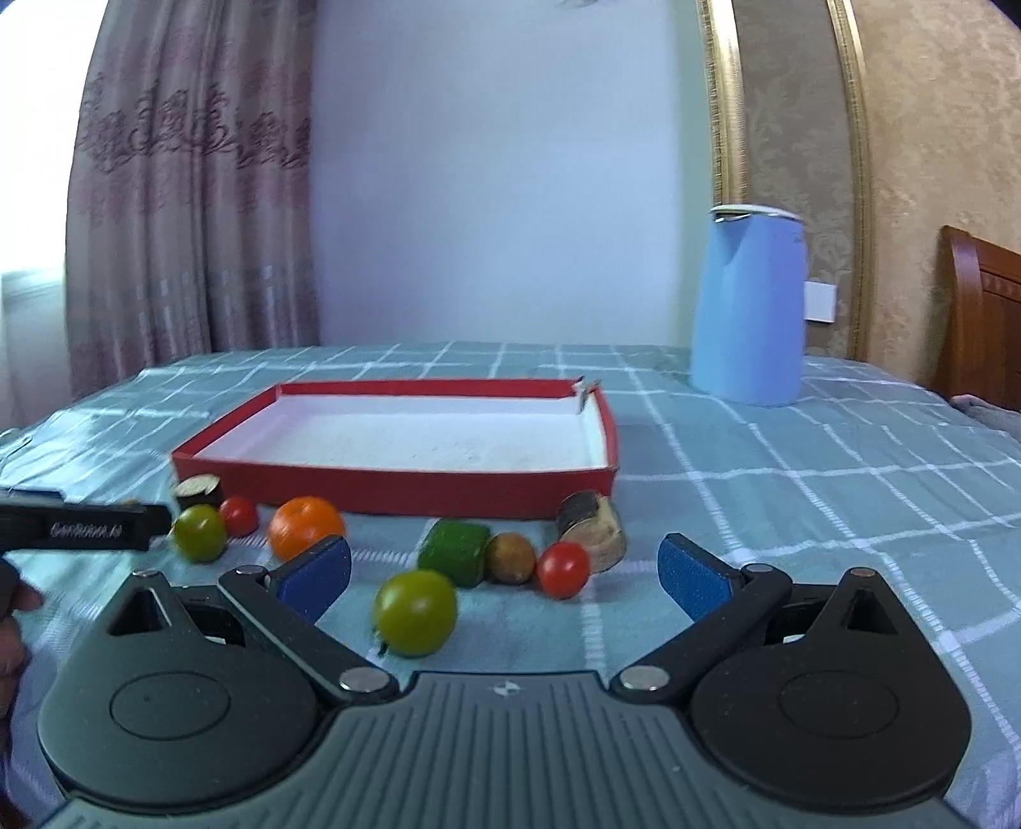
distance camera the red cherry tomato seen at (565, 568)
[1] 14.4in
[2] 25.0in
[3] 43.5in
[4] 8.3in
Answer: [4] 8.3in
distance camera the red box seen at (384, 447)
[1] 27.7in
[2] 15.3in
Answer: [2] 15.3in
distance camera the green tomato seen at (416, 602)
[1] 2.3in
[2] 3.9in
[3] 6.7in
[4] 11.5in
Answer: [3] 6.7in
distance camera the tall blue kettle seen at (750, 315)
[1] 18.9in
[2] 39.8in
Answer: [1] 18.9in
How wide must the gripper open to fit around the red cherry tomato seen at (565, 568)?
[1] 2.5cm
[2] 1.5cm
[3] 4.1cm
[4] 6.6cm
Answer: [1] 2.5cm
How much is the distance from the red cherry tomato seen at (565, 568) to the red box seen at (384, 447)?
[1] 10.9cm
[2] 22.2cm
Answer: [2] 22.2cm
